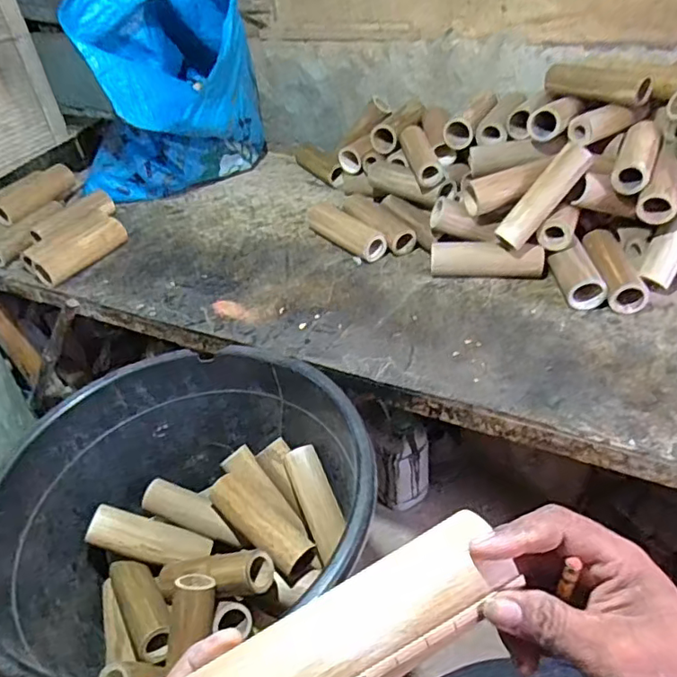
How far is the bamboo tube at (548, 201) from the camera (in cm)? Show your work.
Edge pixels: (584, 146), (503, 243)
Actual size ≈ 20.0 cm
Apparent size = √((584 − 503)² + (243 − 146)²) = 126 px
Focal length ≈ 560 px
Distance = focal length × actual size ÷ apparent size = 560 × 20.0 ÷ 126 = 88.9 cm
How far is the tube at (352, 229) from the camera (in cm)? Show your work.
Edge pixels: (308, 210), (385, 254)
Actual size ≈ 17.0 cm
Apparent size = √((385 − 308)² + (254 − 210)²) = 89 px
Distance = focal length × actual size ÷ apparent size = 560 × 17.0 ÷ 89 = 107.0 cm
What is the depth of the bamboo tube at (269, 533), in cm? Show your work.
Edge pixels: (215, 481), (306, 566)
Actual size ≈ 18.2 cm
Apparent size = √((306 − 215)² + (566 − 481)²) = 125 px
Distance = focal length × actual size ÷ apparent size = 560 × 18.2 ÷ 125 = 81.5 cm
